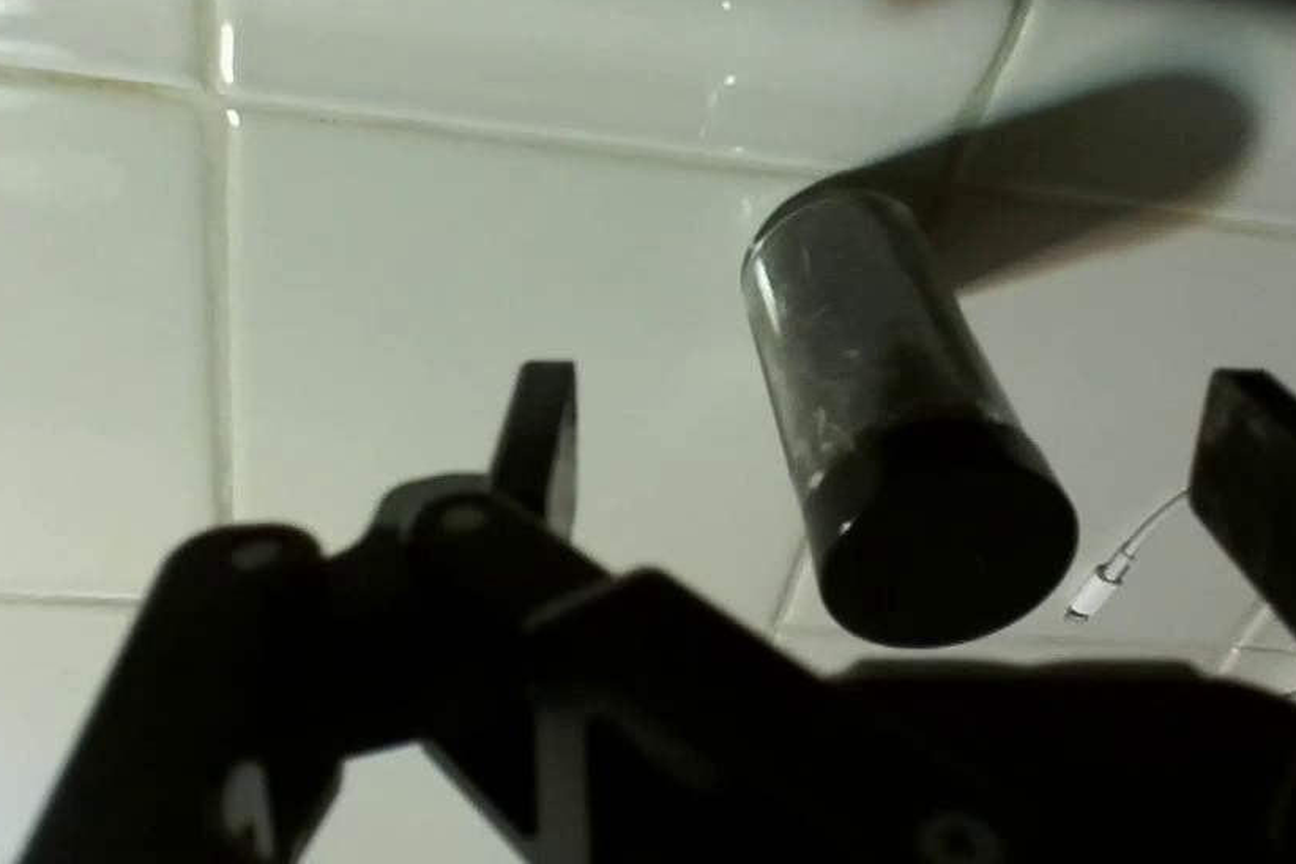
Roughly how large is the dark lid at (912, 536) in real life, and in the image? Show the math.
Actual span: about 4.3 cm
Edges: (814, 558), (1069, 502)
Apparent span = sqrt((1069 - 814)^2 + (558 - 502)^2) = 261 px
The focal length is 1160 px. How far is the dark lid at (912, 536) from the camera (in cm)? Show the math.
Distance = focal length * actual span / apparent span = 1160 * 4.3 / 261 = 19.1 cm
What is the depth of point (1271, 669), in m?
0.380
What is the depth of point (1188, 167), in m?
0.263
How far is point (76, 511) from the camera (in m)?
0.290
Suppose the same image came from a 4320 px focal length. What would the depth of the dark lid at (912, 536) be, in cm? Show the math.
Distance = focal length * actual span / apparent span = 4320 * 4.3 / 261 = 71.2 cm
